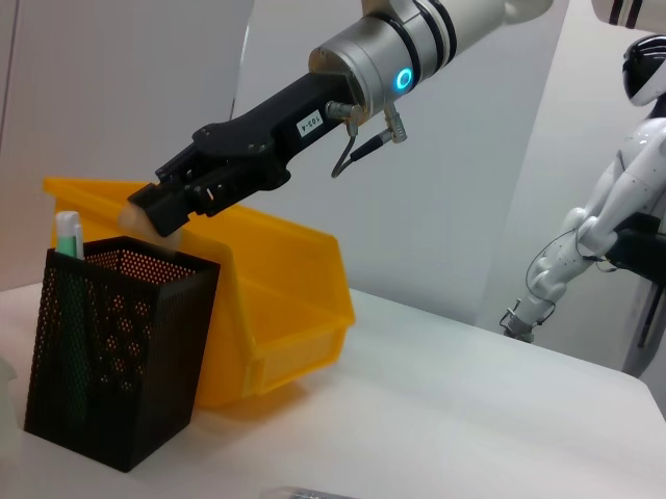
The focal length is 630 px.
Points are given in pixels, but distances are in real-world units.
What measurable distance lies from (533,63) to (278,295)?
0.48 m

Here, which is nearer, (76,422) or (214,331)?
(76,422)

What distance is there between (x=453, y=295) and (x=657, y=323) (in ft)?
4.29

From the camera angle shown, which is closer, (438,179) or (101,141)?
(101,141)

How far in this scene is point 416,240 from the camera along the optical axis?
853mm

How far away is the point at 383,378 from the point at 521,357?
22.9 cm

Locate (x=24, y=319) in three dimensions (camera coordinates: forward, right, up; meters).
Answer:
(0.517, -0.244, -0.055)

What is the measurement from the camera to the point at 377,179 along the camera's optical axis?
852 mm

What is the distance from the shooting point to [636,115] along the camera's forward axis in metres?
2.33

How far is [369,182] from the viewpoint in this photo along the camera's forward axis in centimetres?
85.5

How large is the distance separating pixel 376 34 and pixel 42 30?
29.8cm

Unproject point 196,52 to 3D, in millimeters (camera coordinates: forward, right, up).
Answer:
(754, -154, 237)

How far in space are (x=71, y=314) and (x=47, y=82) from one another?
28.8cm

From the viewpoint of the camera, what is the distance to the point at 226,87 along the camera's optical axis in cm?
84.7

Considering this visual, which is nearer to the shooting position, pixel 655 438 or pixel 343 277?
pixel 343 277

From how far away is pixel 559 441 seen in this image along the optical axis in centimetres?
52.3

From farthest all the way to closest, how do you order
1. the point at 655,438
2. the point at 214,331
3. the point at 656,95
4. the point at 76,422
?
the point at 656,95 > the point at 655,438 > the point at 214,331 > the point at 76,422

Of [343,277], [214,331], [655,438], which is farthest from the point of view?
[655,438]

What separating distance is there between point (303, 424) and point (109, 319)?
0.562 ft

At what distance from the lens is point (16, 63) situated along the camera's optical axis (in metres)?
0.51

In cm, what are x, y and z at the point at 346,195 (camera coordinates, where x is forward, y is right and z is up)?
(86.4, 2.7, 7.7)

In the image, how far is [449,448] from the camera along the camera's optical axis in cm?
46.4

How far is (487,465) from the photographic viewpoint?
45.4cm
